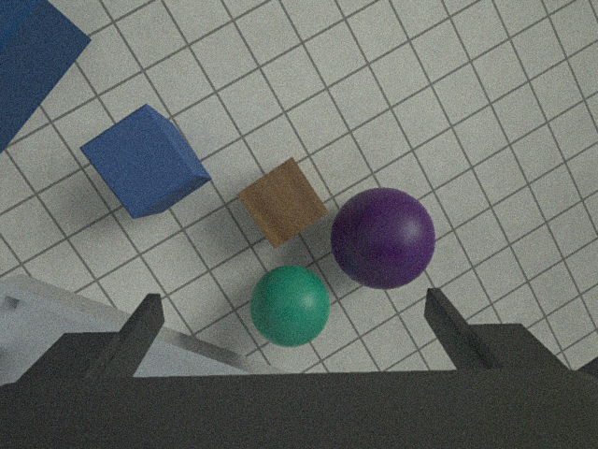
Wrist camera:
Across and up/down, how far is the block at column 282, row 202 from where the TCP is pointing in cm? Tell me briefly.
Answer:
0.5cm left and 3.0cm up, then it's aligned.
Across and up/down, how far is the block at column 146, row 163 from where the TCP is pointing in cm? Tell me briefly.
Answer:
5.7cm left and 5.0cm up, then it's aligned.
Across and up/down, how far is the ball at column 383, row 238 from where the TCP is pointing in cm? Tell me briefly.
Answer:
3.6cm right and 2.0cm up, then it's aligned.
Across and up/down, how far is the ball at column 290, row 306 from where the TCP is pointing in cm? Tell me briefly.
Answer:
0.2cm left and 1.1cm down, then it's aligned.
